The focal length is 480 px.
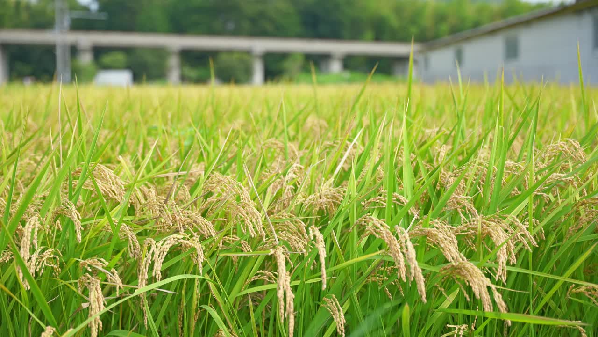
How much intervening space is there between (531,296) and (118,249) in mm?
1075

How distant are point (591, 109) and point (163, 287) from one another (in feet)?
9.34

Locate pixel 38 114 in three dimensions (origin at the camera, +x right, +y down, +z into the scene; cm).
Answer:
(-179, -37, 327)

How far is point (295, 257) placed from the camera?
45.2 inches

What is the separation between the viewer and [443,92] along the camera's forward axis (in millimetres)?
4781

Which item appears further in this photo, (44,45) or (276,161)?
(44,45)

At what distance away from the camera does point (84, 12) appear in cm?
3184

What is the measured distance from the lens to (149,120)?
2.86m

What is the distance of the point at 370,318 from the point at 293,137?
1.30 meters

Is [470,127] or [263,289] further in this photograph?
[470,127]

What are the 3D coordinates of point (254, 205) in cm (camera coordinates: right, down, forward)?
(-12, 10, 124)

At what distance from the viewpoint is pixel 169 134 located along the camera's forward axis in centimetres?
237

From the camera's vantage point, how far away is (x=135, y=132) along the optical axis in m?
2.41

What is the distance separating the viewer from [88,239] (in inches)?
47.8

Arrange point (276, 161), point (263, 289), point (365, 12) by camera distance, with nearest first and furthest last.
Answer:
point (263, 289)
point (276, 161)
point (365, 12)

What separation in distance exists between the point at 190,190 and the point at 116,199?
34 cm

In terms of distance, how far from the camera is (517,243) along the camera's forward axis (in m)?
1.29

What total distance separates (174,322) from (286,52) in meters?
49.7

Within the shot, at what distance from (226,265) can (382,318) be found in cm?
42

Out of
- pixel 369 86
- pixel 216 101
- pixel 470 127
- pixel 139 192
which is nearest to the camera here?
pixel 139 192

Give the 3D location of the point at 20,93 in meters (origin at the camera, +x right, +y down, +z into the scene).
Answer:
(-3.42, -0.92, 5.86)

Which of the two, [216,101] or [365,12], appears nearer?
[216,101]

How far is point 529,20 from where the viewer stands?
70.9ft
